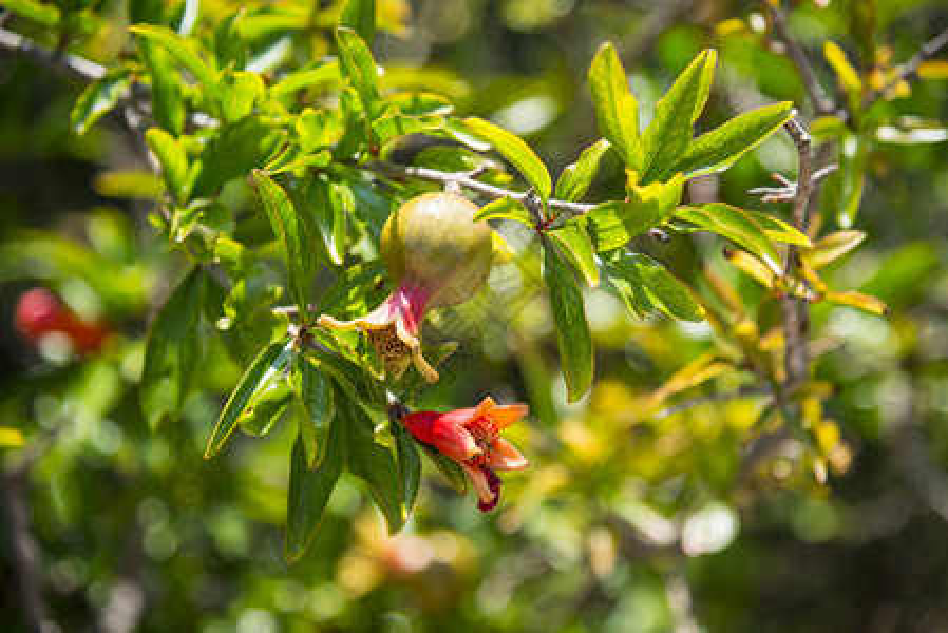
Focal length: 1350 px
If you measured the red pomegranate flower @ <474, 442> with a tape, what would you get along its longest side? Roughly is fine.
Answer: 37 millimeters
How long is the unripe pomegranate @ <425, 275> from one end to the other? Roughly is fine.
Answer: 56 millimeters
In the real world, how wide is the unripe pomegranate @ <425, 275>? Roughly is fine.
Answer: 31 millimeters
